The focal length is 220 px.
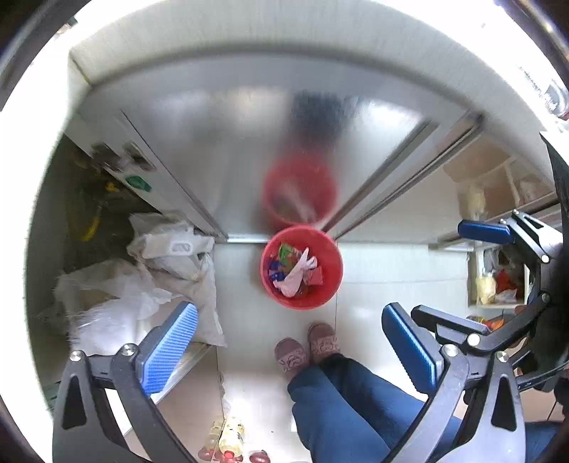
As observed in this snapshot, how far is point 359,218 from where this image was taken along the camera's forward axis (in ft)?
1.67

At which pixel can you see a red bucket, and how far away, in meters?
(301, 267), 0.665 meters

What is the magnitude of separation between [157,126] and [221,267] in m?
0.67

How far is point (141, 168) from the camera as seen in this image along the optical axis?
0.812 feet

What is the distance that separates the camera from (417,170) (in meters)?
0.27

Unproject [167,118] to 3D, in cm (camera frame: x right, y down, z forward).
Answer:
(-11.8, -11.8, 16.4)

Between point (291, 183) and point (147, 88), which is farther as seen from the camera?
point (291, 183)

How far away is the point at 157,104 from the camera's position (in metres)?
0.14

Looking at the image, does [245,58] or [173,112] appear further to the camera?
[173,112]

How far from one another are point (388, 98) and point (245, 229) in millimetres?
561

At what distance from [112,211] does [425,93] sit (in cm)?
53.1

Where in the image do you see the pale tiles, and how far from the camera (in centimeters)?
[384, 270], 82.8 centimeters

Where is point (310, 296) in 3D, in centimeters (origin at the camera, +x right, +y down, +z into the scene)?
(6.7, 17.3, 64.4)

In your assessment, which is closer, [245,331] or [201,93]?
[201,93]

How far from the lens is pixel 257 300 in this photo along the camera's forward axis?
0.78 metres

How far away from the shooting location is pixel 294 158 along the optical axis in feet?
0.87

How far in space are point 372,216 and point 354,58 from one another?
0.42 metres

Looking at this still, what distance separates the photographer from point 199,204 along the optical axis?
16.66 inches

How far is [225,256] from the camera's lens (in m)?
0.80

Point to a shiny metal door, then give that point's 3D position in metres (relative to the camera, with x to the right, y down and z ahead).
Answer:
(231, 142), at (-0.065, -0.110, 0.225)
